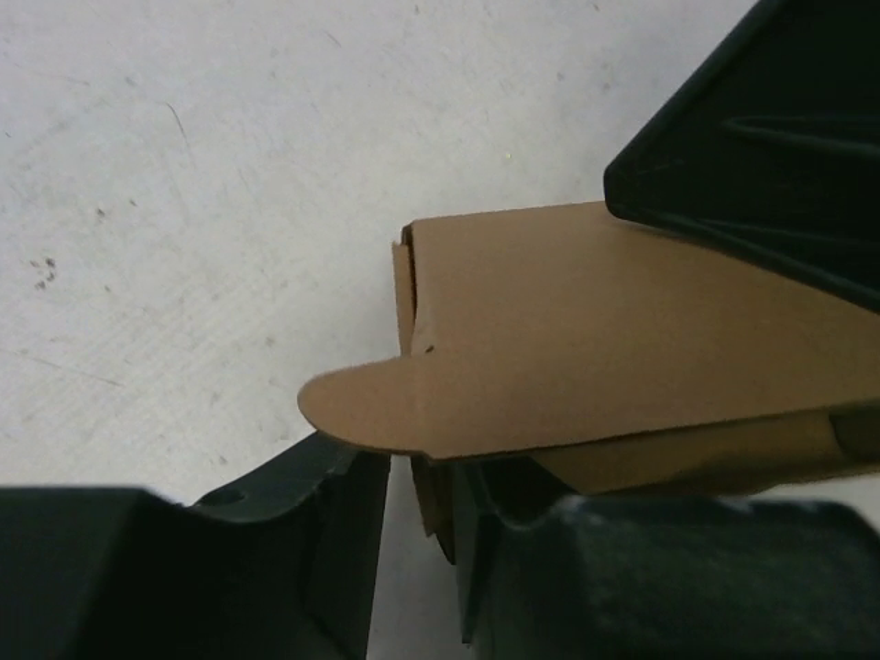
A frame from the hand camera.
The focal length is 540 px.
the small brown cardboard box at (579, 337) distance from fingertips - 63 mm
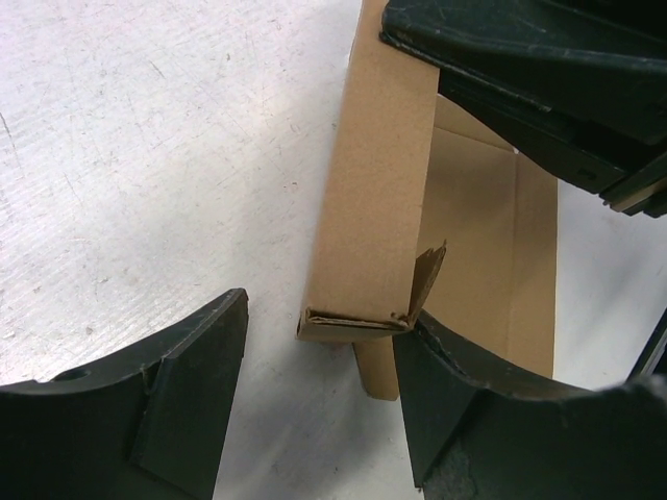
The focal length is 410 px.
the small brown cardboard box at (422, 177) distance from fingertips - 61 mm
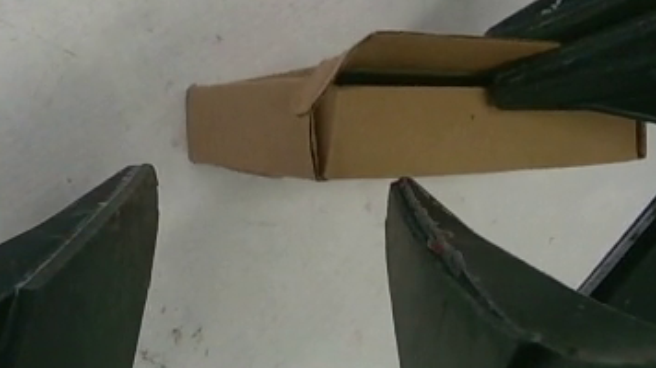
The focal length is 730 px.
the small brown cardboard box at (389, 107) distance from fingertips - 46 mm
